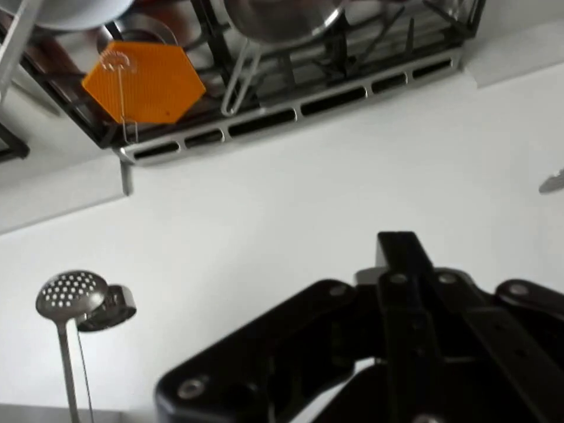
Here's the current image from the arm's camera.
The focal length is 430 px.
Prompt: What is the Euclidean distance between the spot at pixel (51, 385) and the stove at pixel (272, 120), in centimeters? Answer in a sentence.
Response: The segment joining the spot at pixel (51, 385) and the stove at pixel (272, 120) has a length of 59.2 cm.

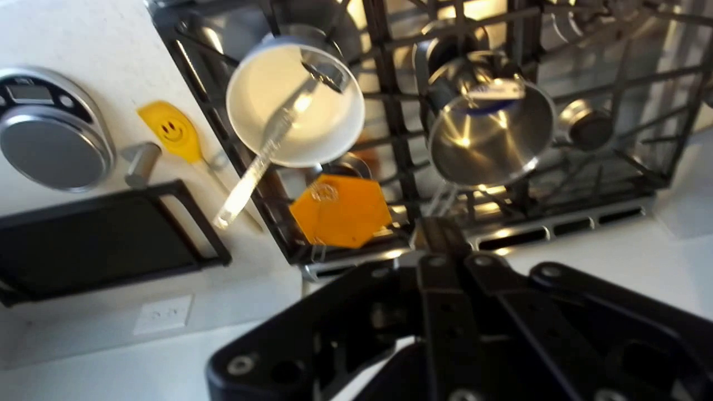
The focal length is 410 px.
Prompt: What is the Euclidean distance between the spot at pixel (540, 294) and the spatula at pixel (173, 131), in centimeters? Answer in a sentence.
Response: The segment joining the spot at pixel (540, 294) and the spatula at pixel (173, 131) has a length of 64.7 cm.

